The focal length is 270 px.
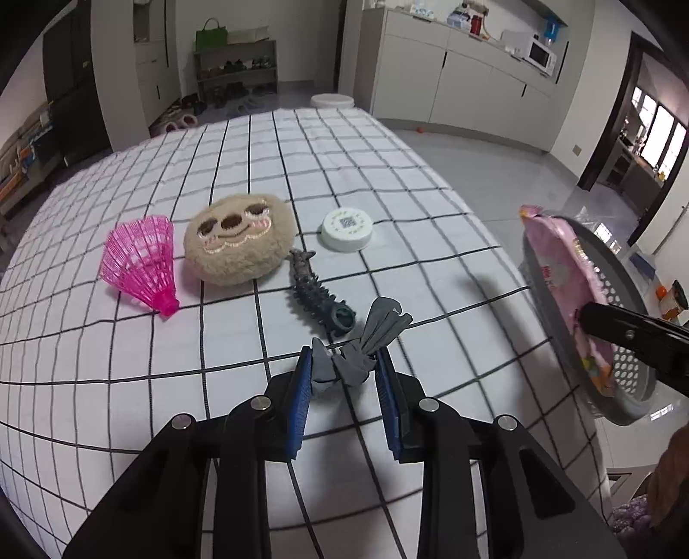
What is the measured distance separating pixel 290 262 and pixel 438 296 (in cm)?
10.5

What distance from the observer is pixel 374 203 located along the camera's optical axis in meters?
0.229

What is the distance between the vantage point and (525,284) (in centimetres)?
18.4

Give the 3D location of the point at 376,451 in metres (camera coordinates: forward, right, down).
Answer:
(0.115, 0.016, 0.083)

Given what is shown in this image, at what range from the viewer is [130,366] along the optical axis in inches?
4.82

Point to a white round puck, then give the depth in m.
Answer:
(348, 229), 0.190 m

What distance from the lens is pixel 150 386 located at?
0.118 metres

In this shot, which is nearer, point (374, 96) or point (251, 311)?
point (251, 311)

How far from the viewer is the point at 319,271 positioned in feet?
0.589

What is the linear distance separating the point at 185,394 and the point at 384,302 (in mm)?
124

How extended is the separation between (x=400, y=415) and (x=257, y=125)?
420 mm

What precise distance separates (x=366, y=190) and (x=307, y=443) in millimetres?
216

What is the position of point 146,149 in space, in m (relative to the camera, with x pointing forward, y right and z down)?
(0.298, -0.327, -0.229)

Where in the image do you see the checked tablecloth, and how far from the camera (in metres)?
(215,172), 0.250 metres

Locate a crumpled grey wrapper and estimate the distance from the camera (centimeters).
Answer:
[379,327], 13.0 centimeters

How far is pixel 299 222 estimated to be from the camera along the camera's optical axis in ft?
0.677

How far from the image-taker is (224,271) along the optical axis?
142 mm

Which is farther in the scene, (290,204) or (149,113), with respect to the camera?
(149,113)

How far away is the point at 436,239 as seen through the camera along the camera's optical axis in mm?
207

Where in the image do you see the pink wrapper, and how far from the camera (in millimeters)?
[556, 267], 123 millimeters

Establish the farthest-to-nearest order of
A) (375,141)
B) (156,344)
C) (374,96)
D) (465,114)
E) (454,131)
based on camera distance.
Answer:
(454,131), (465,114), (374,96), (375,141), (156,344)

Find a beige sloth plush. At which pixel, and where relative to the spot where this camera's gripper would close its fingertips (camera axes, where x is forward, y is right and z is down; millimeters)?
(241, 239), offset (10, -58, -63)

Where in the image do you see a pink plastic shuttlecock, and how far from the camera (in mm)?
[142,262], 138 mm
